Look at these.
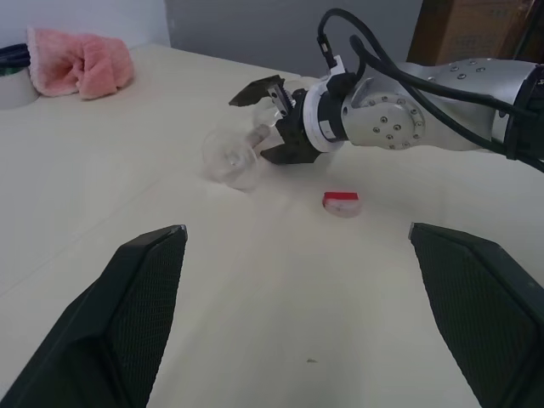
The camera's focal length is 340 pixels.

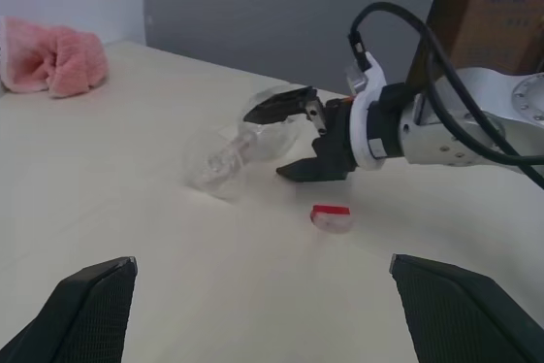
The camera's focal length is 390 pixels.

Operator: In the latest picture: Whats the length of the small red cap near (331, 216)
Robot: approx. 4.1 cm
